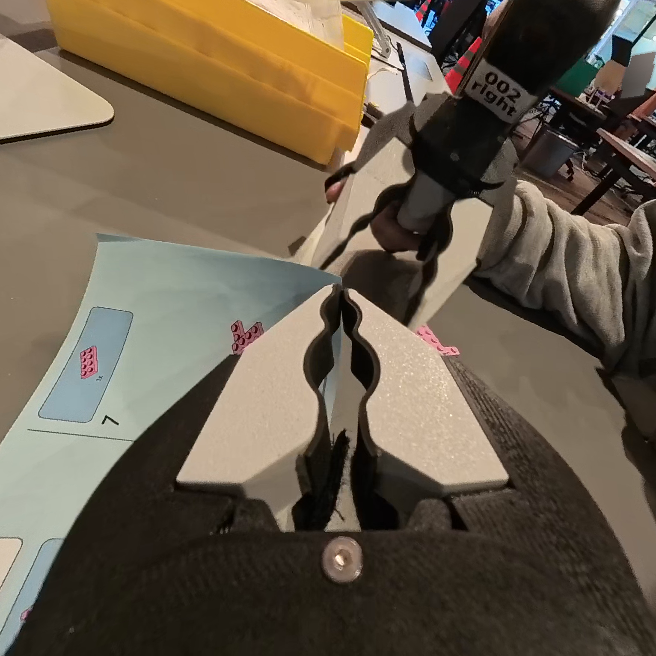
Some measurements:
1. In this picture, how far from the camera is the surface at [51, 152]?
Depth: 9.5 inches.
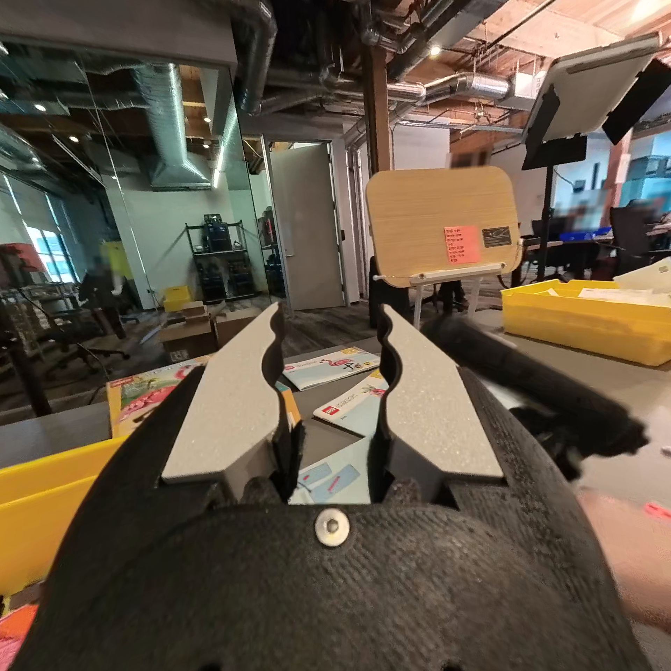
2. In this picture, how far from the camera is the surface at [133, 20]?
Depth: 76.8 inches.
